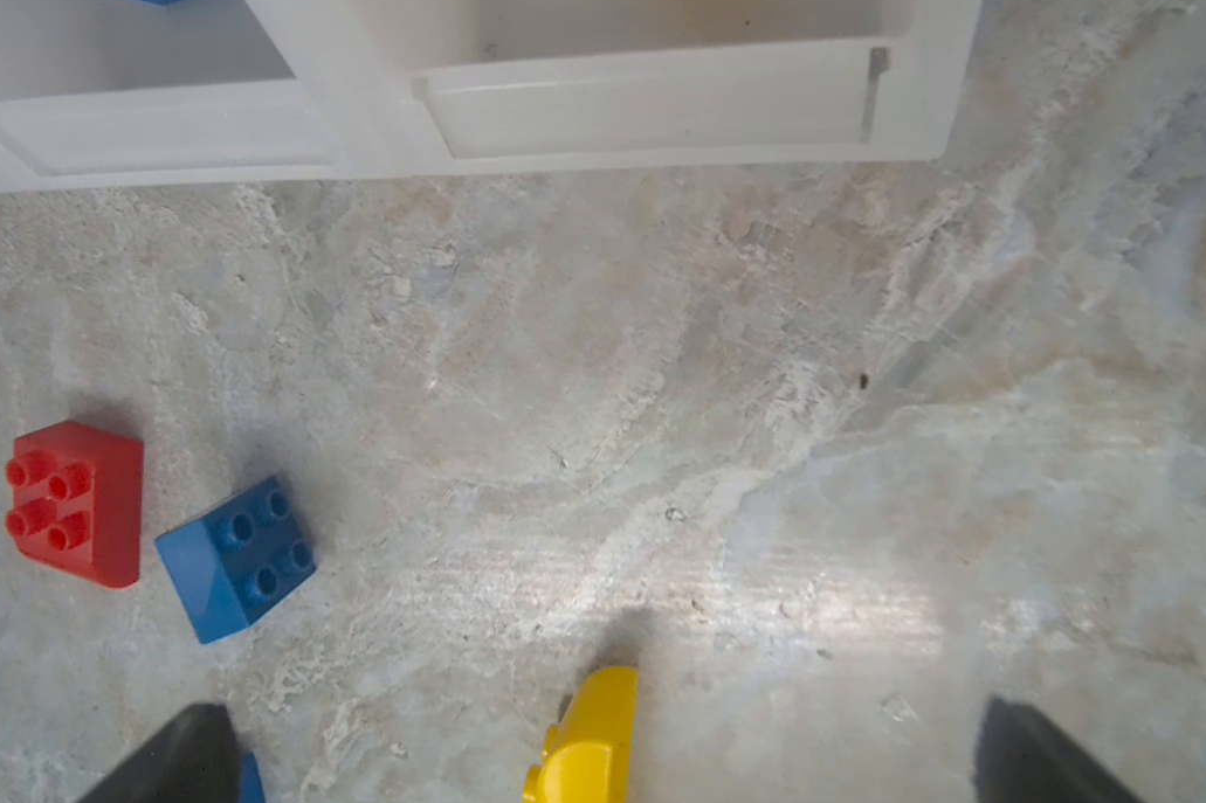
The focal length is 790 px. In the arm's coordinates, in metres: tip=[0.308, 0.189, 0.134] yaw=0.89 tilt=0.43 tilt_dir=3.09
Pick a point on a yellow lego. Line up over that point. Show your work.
Yellow lego: pixel (577, 789)
Going straight down, the gripper lands at: (726, 445)
Error right in the image ~ -0.032 m
Error up in the image ~ -0.078 m
Image right, in the arm's axes = (cos(yaw), sin(yaw)) = (cos(0.89), sin(0.89)) = (0.629, 0.777)
Image up, in the arm's axes = (-sin(yaw), cos(yaw)) = (-0.777, 0.629)
Move = error right * image right + error up * image up = -0.032 * (0.629, 0.777) + (-0.078) * (-0.777, 0.629) = (0.040, -0.074) m
Goal = tip + move = (0.308, 0.189) + (0.040, -0.074) = (0.348, 0.115) m
Distance to move = sqrt(0.040**2 + (-0.074)**2) = 0.084 m
Lined up already (within 0.02 m)? 0.084 >= 0.02, so no
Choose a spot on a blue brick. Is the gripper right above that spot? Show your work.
Blue brick: pixel (241, 555)
Going straight down, the gripper lands at: (726, 445)
Error right in the image ~ -0.135 m
Error up in the image ~ -0.033 m
Image right, in the arm's axes = (cos(yaw), sin(yaw)) = (cos(0.89), sin(0.89)) = (0.629, 0.777)
Image up, in the arm's axes = (-sin(yaw), cos(yaw)) = (-0.777, 0.629)
Move = error right * image right + error up * image up = -0.135 * (0.629, 0.777) + (-0.033) * (-0.777, 0.629) = (-0.059, -0.126) m
Goal = tip + move = (0.308, 0.189) + (-0.059, -0.126) = (0.249, 0.063) m
Distance to move = sqrt((-0.059)**2 + (-0.126)**2) = 0.139 m
Lined up (within 0.02 m)? 0.139 >= 0.02, so no
